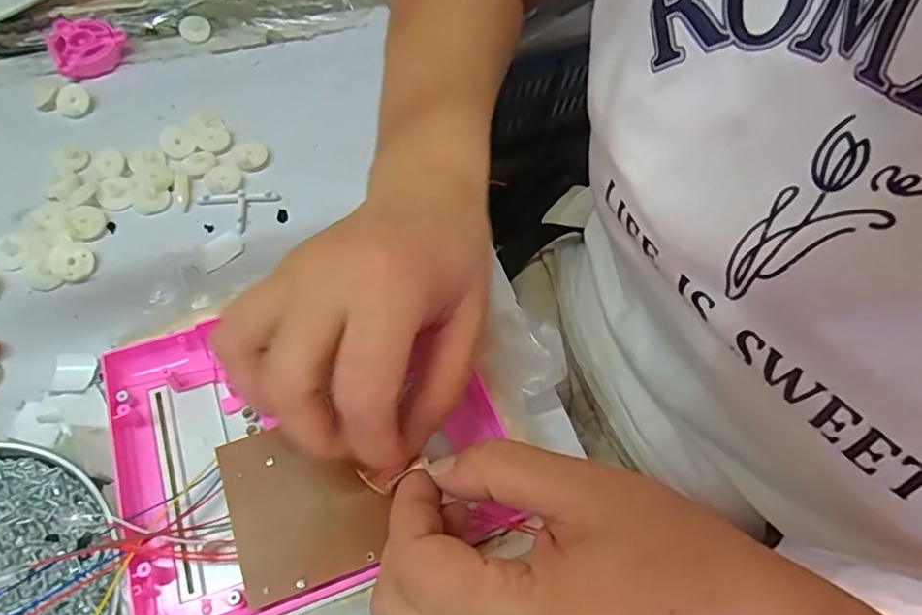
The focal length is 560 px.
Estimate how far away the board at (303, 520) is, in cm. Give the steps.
Endpoints: (271, 429), (306, 595)
Physical size: about 7.1 cm
Size in the image = sqrt((306 - 271)^2 + (595 - 429)^2) = 170 px
Distance = focal length * physical size / size in the image = 560 * 7.1 / 170 = 23.4 cm
